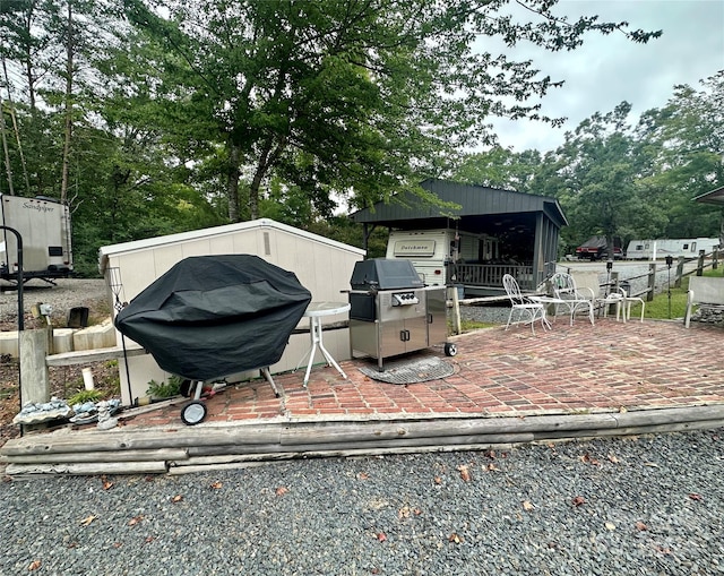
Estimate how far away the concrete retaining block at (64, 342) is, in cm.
375.1
